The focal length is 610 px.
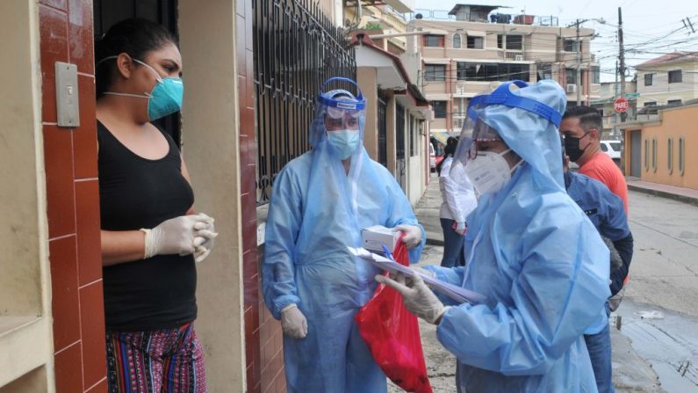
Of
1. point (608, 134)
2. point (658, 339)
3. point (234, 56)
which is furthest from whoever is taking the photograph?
point (608, 134)

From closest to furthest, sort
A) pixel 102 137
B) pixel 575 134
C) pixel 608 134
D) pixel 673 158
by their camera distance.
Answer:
pixel 102 137
pixel 575 134
pixel 673 158
pixel 608 134

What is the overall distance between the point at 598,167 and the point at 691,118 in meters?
19.7

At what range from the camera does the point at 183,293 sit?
84.4 inches

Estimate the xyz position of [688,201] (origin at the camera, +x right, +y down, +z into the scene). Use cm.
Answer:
(996, 15, 1798)

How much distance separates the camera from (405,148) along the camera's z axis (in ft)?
53.3

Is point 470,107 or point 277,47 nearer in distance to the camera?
point 470,107

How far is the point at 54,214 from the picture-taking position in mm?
1485

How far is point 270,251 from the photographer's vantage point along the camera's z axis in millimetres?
3018

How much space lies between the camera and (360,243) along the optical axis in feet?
10.0

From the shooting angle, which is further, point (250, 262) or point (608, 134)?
point (608, 134)

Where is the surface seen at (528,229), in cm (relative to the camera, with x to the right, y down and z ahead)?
(56, 10, 191)

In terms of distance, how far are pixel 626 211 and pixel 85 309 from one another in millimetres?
3026

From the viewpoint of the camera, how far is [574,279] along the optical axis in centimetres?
181

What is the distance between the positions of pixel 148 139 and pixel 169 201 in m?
0.25

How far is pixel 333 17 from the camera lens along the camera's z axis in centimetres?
786

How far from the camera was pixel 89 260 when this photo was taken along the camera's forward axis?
162 centimetres

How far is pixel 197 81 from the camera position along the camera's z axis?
2.99 meters

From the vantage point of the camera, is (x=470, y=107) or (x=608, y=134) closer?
(x=470, y=107)

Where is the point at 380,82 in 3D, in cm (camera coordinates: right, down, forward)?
(54, -196, 1054)

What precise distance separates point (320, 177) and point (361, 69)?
6323 mm

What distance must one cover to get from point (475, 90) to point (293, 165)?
173ft

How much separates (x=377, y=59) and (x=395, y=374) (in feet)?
21.2
